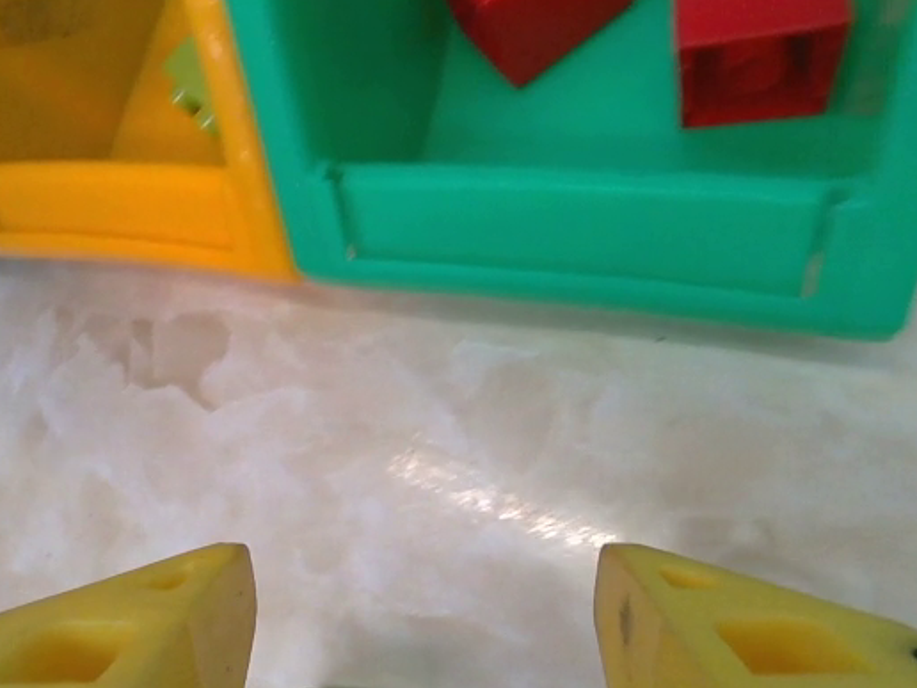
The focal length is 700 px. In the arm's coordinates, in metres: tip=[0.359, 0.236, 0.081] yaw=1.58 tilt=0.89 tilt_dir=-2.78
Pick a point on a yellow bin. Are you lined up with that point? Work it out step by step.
Yellow bin: pixel (23, 15)
Spot straight below the gripper: (547, 579)
Offset right in the image ≈ -0.135 m
Offset up in the image ≈ 0.159 m
Image right, in the arm's axes = (cos(yaw), sin(yaw)) = (cos(1.58), sin(1.58)) = (-0.009, 1.000)
Image up, in the arm's axes = (-sin(yaw), cos(yaw)) = (-1.000, -0.009)
Move = offset right * image right + offset up * image up = -0.135 * (-0.009, 1.000) + 0.159 * (-1.000, -0.009) = (-0.158, -0.136) m
Goal = tip + move = (0.359, 0.236) + (-0.158, -0.136) = (0.201, 0.100) m
Distance to move = sqrt((-0.158)^2 + (-0.136)^2) = 0.208 m
Lined up (within 0.02 m)? 0.208 >= 0.02, so no
